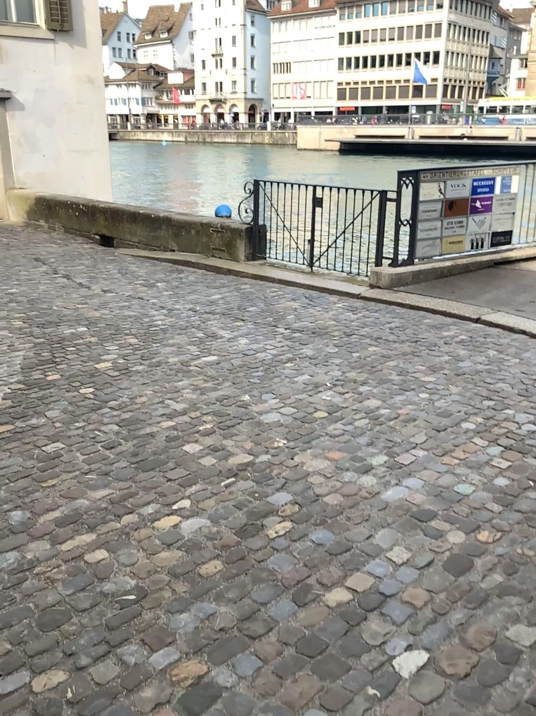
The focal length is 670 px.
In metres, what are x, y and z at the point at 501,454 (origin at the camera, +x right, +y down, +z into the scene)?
(1.13, 0.47, 3.25)

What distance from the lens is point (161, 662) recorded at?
6.37 ft

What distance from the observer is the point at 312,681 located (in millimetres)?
1878

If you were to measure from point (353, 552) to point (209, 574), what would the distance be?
54 centimetres

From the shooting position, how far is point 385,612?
2.16 meters

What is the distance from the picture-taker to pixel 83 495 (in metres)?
2.86

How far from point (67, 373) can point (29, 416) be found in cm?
73

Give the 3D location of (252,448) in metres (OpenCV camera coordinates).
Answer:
(-0.07, 0.45, 3.30)

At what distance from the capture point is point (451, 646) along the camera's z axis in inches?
79.2

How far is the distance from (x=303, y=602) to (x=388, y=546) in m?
0.47

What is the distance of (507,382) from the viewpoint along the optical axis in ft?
13.8

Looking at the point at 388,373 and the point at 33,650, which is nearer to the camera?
the point at 33,650

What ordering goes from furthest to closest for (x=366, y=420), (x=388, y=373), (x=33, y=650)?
1. (x=388, y=373)
2. (x=366, y=420)
3. (x=33, y=650)

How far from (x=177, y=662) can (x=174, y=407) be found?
6.45 ft

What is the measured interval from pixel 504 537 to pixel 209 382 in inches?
83.6

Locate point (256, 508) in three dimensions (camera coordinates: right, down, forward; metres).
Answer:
(-0.05, 0.62, 2.77)

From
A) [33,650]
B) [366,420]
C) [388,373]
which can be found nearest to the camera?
[33,650]

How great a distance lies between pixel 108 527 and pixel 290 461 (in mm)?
932

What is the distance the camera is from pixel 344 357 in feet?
15.4

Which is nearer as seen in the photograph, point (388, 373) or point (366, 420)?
point (366, 420)

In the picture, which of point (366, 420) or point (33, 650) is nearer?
point (33, 650)

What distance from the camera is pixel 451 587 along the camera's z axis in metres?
2.28

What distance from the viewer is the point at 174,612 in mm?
2148
